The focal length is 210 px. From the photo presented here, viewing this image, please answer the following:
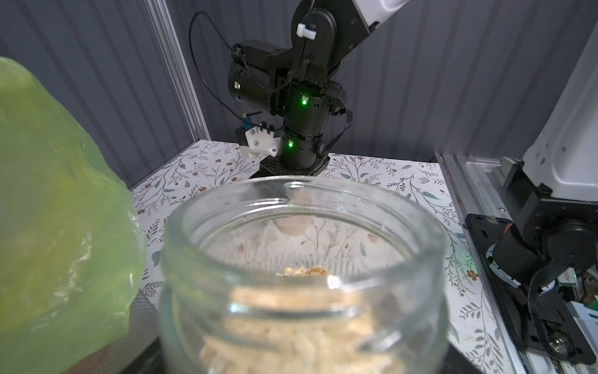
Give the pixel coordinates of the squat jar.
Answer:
(304,253)

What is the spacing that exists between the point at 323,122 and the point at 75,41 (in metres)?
0.526

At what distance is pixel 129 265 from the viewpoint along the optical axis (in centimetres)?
14.5

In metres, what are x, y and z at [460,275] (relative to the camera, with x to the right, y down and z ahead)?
(0.237, 0.121, 0.306)

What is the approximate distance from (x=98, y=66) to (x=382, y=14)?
580 millimetres

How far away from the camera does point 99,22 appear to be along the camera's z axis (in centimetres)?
43.8

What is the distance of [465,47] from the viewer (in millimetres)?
414

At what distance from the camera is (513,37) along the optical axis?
0.388m

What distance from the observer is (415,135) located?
0.539 meters

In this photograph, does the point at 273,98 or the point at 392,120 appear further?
the point at 392,120

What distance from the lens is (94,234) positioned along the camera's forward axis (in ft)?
0.421

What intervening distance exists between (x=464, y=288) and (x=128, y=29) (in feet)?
2.683

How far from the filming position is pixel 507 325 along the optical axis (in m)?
0.256

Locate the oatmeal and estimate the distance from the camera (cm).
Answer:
(301, 336), 5.3 cm

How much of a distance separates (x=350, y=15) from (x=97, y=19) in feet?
1.855

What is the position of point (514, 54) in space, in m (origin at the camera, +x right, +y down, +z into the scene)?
(0.413, -0.237, 0.400)

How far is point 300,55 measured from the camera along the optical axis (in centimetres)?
19.2

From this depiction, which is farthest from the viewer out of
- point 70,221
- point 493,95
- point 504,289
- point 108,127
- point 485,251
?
point 108,127

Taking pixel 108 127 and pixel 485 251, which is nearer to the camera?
pixel 485 251
